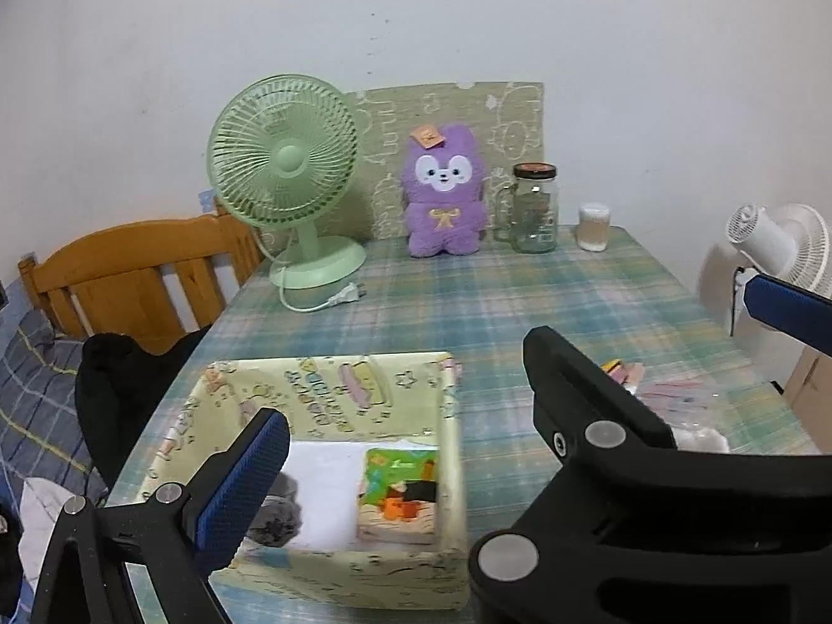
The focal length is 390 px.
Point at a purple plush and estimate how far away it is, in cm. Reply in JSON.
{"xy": [441, 179], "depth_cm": 59.8}
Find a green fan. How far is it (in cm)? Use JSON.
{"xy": [284, 145], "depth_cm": 43.6}
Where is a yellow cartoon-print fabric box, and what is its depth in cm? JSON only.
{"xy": [375, 397], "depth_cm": 28.1}
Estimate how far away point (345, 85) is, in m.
0.584
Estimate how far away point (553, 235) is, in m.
0.619
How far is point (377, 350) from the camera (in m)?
0.440
